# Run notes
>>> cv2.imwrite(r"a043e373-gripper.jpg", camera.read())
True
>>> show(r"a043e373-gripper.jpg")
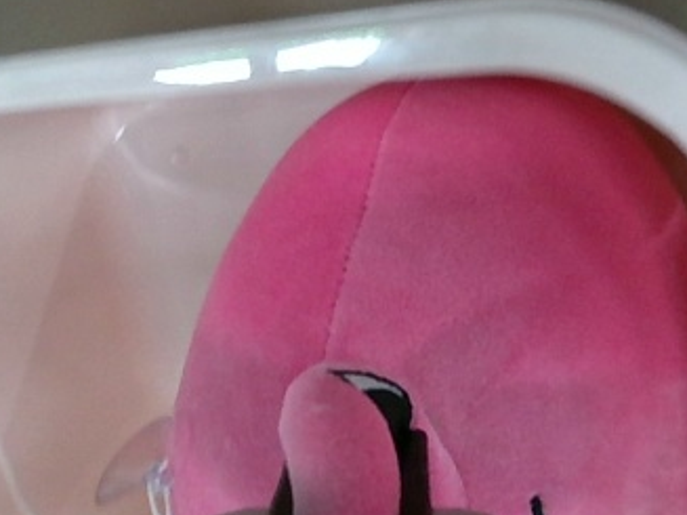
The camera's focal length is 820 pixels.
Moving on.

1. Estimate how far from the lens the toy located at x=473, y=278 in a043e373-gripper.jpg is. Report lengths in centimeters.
18.4
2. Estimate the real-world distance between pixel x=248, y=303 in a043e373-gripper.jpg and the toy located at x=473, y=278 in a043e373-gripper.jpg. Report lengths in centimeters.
5.1
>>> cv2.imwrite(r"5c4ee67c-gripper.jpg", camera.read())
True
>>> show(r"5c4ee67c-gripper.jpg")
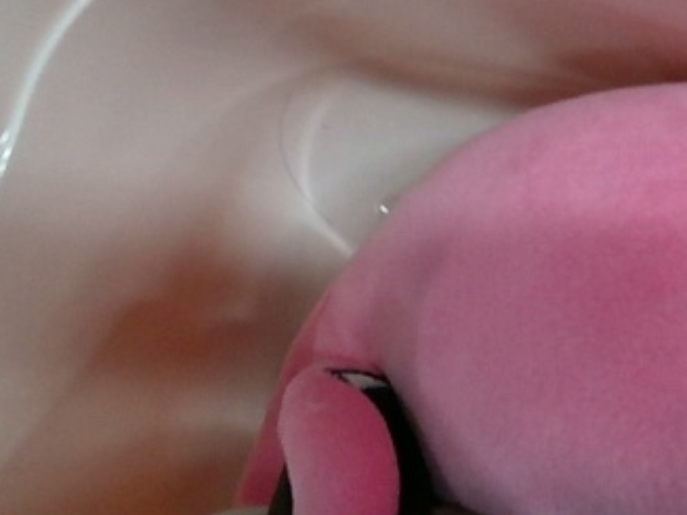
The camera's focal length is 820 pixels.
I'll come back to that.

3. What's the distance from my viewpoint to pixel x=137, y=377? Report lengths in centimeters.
21.7
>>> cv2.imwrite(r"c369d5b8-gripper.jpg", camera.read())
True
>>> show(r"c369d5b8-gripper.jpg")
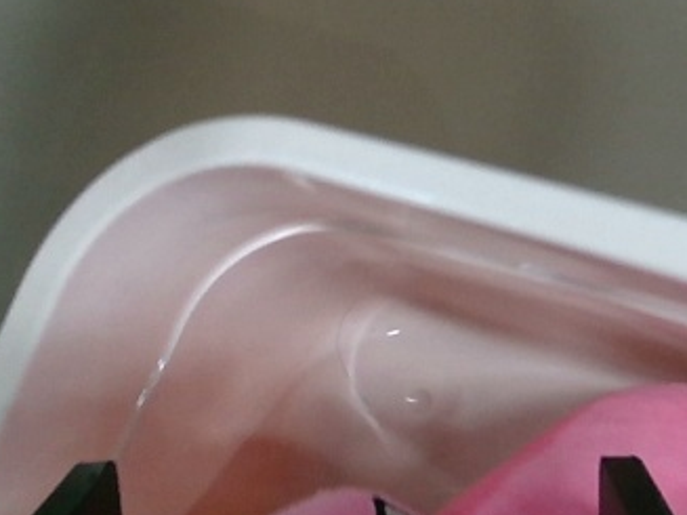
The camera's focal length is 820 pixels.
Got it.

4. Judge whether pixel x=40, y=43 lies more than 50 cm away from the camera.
no
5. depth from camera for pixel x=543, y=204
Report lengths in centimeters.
16.2
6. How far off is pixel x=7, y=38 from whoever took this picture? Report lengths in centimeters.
41.8
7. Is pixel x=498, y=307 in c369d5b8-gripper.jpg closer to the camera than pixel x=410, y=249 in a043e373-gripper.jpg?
no
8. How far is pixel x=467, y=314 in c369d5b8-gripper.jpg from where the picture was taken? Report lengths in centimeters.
27.6
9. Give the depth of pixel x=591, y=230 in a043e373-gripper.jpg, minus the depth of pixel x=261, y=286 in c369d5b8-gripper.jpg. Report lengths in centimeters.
-6.7
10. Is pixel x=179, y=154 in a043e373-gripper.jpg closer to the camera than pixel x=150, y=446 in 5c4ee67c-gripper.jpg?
no
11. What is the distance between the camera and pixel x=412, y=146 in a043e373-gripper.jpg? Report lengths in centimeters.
20.0
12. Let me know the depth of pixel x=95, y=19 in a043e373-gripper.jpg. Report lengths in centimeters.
36.3
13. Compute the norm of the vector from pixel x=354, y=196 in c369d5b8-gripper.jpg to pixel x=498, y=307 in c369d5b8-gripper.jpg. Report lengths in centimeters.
9.3
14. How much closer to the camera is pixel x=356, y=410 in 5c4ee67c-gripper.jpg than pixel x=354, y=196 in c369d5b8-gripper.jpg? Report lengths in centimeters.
4.9
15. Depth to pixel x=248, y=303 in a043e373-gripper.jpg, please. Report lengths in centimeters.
18.8
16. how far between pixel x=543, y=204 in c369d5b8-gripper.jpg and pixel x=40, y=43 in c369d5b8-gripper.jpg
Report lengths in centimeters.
32.6
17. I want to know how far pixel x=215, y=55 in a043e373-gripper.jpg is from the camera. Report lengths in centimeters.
20.4
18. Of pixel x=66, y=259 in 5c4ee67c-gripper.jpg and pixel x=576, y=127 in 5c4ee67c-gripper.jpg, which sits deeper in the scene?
pixel x=66, y=259 in 5c4ee67c-gripper.jpg
